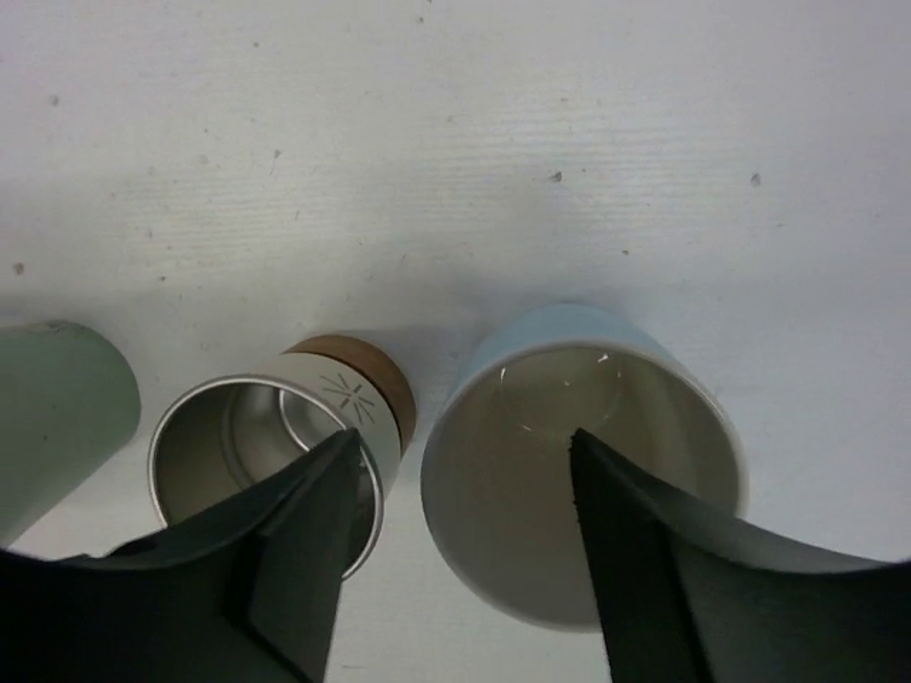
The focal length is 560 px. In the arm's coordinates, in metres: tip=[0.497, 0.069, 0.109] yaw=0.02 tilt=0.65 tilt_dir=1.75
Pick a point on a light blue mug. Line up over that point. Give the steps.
Light blue mug: at (520, 484)
Spot straight below the gripper: (461, 417)
Offset right in the picture ~ 0.015 m
Offset up in the picture ~ -0.042 m
Picture right, in the arm's axes = (cos(yaw), sin(yaw)) = (cos(0.02), sin(0.02)) = (1.000, 0.020)
Picture up, in the arm's axes = (-sin(yaw), cos(yaw)) = (-0.020, 1.000)
Move = offset right * picture right + offset up * picture up = 0.015 * (1.000, 0.020) + (-0.042) * (-0.020, 1.000) = (0.016, -0.042) m
New position = tip + move = (0.497, 0.069) + (0.016, -0.042) = (0.513, 0.027) m
Distance to move = sqrt(0.016**2 + (-0.042)**2) = 0.045 m
Lined up to begin with (within 0.02 m)? 0.045 >= 0.02, so no
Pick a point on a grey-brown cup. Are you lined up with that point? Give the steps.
Grey-brown cup: at (272, 456)
Spot straight below the gripper: (461, 417)
Offset right in the picture ~ -0.091 m
Offset up in the picture ~ -0.048 m
Picture right, in the arm's axes = (cos(yaw), sin(yaw)) = (cos(0.02), sin(0.02)) = (1.000, 0.020)
Picture up, in the arm's axes = (-sin(yaw), cos(yaw)) = (-0.020, 1.000)
Move = offset right * picture right + offset up * picture up = -0.091 * (1.000, 0.020) + (-0.048) * (-0.020, 1.000) = (-0.090, -0.050) m
New position = tip + move = (0.497, 0.069) + (-0.090, -0.050) = (0.407, 0.019) m
Distance to move = sqrt((-0.090)**2 + (-0.050)**2) = 0.103 m
Lined up (within 0.02 m)? 0.103 >= 0.02, so no
